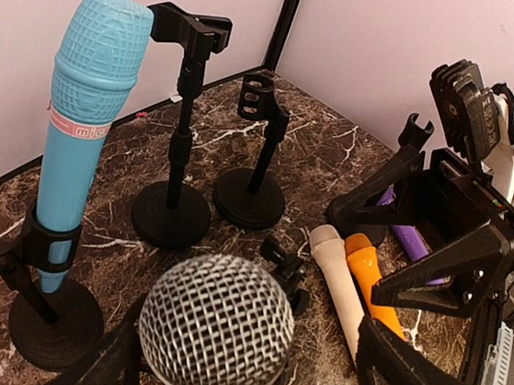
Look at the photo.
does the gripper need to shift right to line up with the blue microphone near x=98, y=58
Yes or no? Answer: no
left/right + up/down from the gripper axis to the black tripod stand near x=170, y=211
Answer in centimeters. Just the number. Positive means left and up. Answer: [+9.8, -12.6]
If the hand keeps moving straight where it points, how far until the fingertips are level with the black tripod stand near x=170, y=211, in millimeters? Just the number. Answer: 293
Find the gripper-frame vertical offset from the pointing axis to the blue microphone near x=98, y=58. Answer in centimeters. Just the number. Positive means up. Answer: +8.3
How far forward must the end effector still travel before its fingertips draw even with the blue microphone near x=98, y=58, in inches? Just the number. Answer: 2.8
